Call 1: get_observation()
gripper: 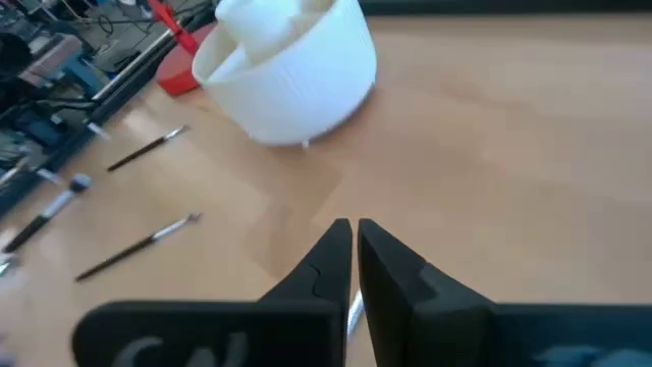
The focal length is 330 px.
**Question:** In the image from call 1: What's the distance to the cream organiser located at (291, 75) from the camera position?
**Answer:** Approx. 240 mm

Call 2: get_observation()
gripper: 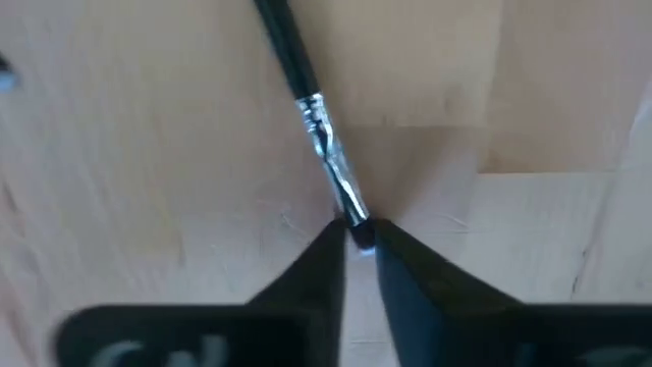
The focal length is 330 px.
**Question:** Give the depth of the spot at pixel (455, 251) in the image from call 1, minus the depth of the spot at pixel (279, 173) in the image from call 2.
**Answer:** 92 mm

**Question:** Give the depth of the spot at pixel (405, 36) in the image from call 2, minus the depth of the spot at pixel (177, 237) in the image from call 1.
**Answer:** -230 mm

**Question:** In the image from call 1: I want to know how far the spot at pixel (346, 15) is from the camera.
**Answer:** Approx. 245 mm

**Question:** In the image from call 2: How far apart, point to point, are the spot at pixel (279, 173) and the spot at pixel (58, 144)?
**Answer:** Approx. 60 mm

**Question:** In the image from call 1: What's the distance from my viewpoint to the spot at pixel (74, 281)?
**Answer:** Approx. 345 mm

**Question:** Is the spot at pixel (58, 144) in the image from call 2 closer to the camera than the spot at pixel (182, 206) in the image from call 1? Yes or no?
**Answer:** Yes

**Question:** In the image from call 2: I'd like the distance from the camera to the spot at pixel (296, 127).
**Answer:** Approx. 88 mm

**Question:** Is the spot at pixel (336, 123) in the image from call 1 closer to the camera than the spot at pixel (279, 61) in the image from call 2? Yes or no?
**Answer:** No

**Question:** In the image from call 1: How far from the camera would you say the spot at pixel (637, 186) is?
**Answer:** Approx. 167 mm

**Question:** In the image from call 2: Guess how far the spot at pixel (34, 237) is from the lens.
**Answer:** Approx. 100 mm

